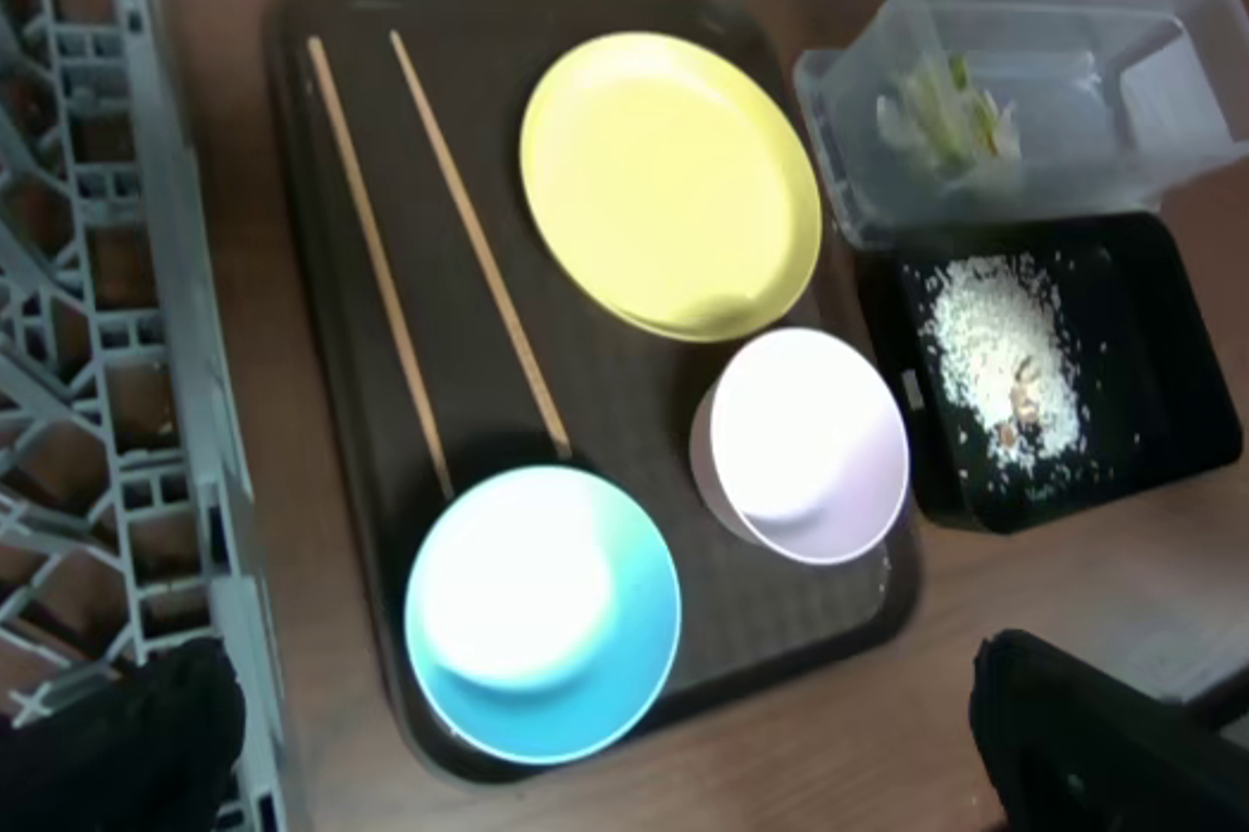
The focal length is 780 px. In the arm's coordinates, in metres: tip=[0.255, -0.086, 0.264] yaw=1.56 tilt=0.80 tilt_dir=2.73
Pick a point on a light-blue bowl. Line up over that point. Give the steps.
Light-blue bowl: pixel (539, 590)
Going straight down, the gripper lands at: (362, 631)
Gap right in the picture ≈ 0.079 m
Gap up in the picture ≈ 0.020 m
Picture right, in the arm's axes = (cos(yaw), sin(yaw)) = (cos(1.56), sin(1.56)) = (0.011, 1.000)
Picture up, in the arm's axes = (-sin(yaw), cos(yaw)) = (-1.000, 0.011)
Move = gap right × picture right + gap up × picture up = 0.079 × (0.011, 1.000) + 0.020 × (-1.000, 0.011) = (-0.019, 0.079) m
Target = tip + move = (0.255, -0.086) + (-0.019, 0.079) = (0.236, -0.007) m
Distance to move = √((-0.019)² + 0.079²) = 0.081 m
Lined up already (within 0.02 m)? 0.081 ≥ 0.02, so no
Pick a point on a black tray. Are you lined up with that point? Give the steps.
Black tray: pixel (778, 616)
Going straight down, the gripper lands at: (362, 631)
Gap right in the picture ≈ 0.213 m
Gap up in the picture ≈ 0.008 m
Picture right, in the arm's axes = (cos(yaw), sin(yaw)) = (cos(1.56), sin(1.56)) = (0.011, 1.000)
Picture up, in the arm's axes = (-sin(yaw), cos(yaw)) = (-1.000, 0.011)
Move = gap right × picture right + gap up × picture up = 0.213 × (0.011, 1.000) + 0.008 × (-1.000, 0.011) = (-0.006, 0.213) m
Target = tip + move = (0.255, -0.086) + (-0.006, 0.213) = (0.249, 0.127) m
Distance to move = √((-0.006)² + 0.213²) = 0.213 m
Lined up (within 0.02 m)? 0.213 ≥ 0.02, so no
